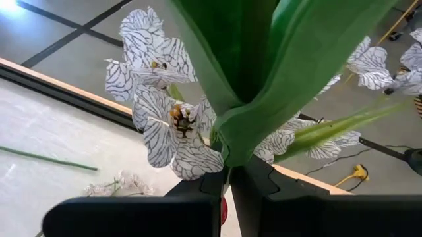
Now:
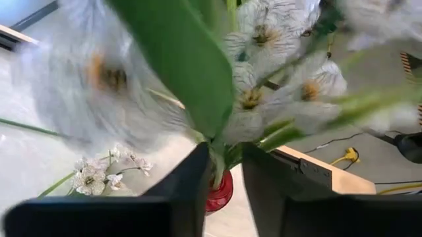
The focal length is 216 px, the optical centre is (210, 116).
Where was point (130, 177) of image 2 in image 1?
hidden
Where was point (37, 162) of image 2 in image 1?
[49, 190]
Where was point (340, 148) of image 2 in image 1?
[348, 166]
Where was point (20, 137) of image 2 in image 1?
[33, 167]
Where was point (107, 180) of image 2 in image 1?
hidden
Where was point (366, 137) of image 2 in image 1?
[375, 153]
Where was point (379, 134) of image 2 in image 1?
[387, 150]
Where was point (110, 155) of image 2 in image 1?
[115, 181]
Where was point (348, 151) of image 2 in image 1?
[356, 169]
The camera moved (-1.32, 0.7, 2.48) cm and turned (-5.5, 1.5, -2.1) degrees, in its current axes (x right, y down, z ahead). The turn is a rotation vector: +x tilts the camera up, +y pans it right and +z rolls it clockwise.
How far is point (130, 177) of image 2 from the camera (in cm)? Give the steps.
Same point in image 1: hidden, so can't triangulate
Depth by eye ≈ 29.0 cm
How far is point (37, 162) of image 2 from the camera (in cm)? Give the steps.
Same point in image 1: (49, 190)
Lens distortion: small
Corrected for the turn = (49, 190) rotated by (5.5, -1.5, 2.1) degrees = (42, 163)
Shift in x = 42 - 37 = 5 px, too small to triangulate
Depth by eye ≈ 28.3 cm
